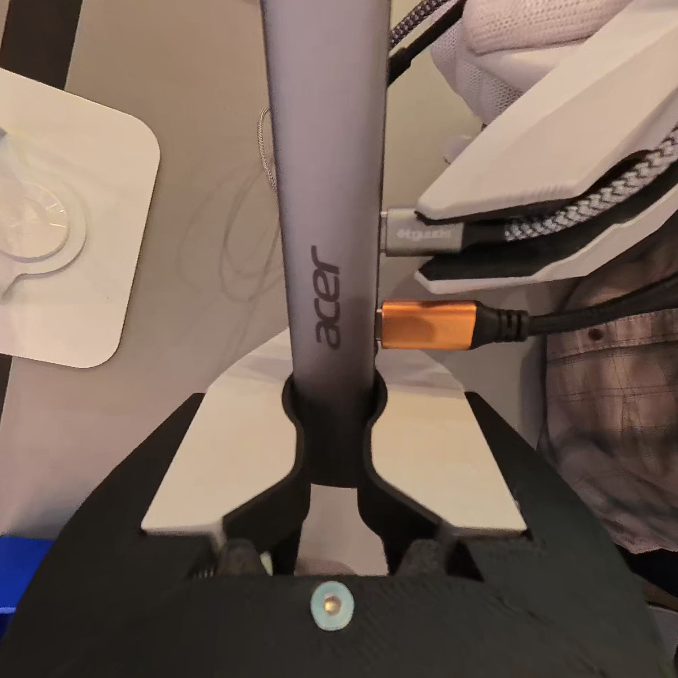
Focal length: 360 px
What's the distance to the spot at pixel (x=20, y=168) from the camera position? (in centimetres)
29.7 centimetres
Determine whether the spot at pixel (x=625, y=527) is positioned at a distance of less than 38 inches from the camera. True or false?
True
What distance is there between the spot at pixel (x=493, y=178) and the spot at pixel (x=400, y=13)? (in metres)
0.443 metres
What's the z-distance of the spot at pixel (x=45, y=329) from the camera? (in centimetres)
30.8 centimetres
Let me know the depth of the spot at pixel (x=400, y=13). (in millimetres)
387 millimetres
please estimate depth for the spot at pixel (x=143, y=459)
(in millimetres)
73 millimetres
